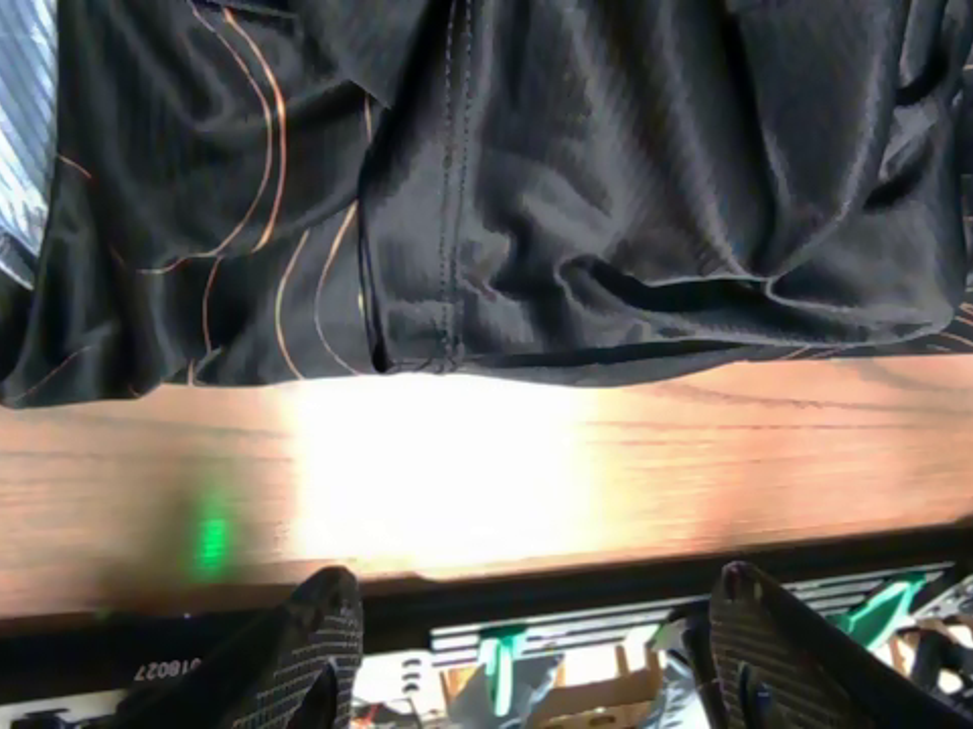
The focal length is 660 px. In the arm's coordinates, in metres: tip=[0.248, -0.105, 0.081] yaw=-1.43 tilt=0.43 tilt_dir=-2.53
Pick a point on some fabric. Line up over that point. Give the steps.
Fabric: pixel (554, 191)
Going straight down, the gripper lands at: (461, 245)
Gap right in the picture ≈ 0.021 m
Gap up in the picture ≈ 0.012 m
Picture right, in the arm's axes = (cos(yaw), sin(yaw)) = (cos(-1.43), sin(-1.43)) = (0.140, -0.990)
Picture up, in the arm's axes = (-sin(yaw), cos(yaw)) = (0.990, 0.140)
Move = gap right * picture right + gap up * picture up = 0.021 * (0.140, -0.990) + 0.012 * (0.990, 0.140) = (0.015, -0.019) m
Goal = tip + move = (0.248, -0.105) + (0.015, -0.019) = (0.263, -0.124) m
Distance to move = sqrt(0.015^2 + (-0.019)^2) = 0.024 m
Lined up before moving (within 0.02 m)? 0.024 >= 0.02, so no
